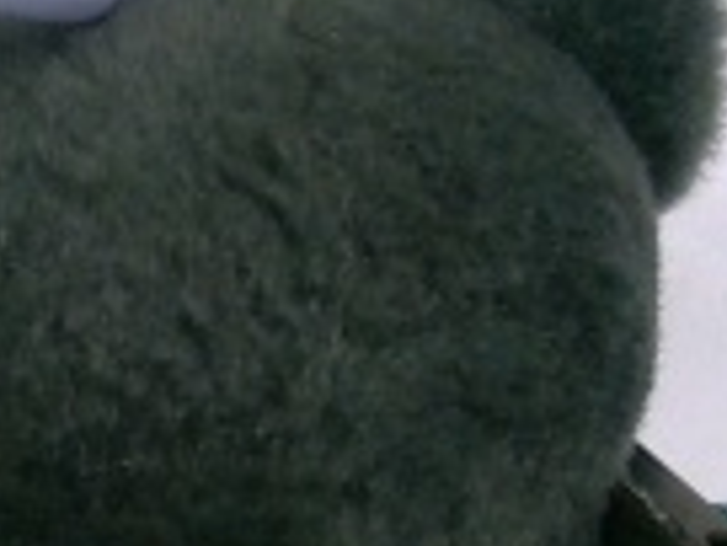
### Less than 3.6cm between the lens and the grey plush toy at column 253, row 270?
No.

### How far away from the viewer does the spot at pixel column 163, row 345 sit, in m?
Roughly 0.051m.

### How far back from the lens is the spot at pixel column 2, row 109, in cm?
Roughly 5.5cm.

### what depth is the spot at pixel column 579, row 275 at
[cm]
Roughly 6.2cm.

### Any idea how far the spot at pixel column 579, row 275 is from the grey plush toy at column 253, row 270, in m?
Roughly 0.018m.

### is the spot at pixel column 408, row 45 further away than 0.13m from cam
No.

